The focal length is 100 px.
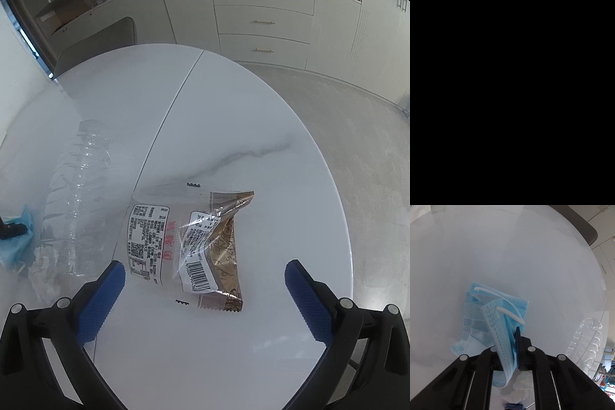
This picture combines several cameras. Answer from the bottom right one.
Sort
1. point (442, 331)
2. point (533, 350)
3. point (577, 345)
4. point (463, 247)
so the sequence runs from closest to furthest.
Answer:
point (533, 350) < point (442, 331) < point (463, 247) < point (577, 345)

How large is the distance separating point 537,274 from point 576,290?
0.374 feet

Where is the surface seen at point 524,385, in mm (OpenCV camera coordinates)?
(21, 139, 131)

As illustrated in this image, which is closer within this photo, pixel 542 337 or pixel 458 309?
pixel 458 309

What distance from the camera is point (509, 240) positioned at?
160mm

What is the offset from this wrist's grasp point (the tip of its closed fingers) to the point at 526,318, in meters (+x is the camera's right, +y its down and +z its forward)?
(0.023, -0.019, 0.017)

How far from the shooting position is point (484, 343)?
4.85 inches

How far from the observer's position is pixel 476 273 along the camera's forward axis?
13.4cm

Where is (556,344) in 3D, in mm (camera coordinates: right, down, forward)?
(82, 69, 158)

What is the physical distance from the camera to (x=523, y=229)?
0.176m

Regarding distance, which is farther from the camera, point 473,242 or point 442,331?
point 473,242

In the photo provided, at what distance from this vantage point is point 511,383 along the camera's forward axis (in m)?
0.126

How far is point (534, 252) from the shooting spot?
6.74 inches

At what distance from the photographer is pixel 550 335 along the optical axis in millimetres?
156

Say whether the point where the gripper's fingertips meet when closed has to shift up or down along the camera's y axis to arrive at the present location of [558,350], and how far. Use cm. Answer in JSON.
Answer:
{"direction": "down", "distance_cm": 4.7}

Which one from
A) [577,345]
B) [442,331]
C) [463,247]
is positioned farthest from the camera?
[577,345]

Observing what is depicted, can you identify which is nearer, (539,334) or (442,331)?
(442,331)

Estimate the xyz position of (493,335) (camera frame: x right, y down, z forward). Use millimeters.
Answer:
(-14, 22, 72)

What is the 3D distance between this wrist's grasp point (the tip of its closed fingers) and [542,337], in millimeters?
57

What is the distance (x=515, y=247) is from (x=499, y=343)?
0.168m

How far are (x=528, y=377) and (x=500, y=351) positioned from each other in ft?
0.365

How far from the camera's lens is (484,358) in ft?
0.223

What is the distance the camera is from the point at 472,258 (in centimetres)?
13.4

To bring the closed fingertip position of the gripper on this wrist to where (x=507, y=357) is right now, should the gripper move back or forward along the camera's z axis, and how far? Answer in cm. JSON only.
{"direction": "back", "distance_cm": 5.2}

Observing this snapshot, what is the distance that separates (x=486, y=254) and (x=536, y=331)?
0.153m

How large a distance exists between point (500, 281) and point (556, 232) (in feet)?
0.876
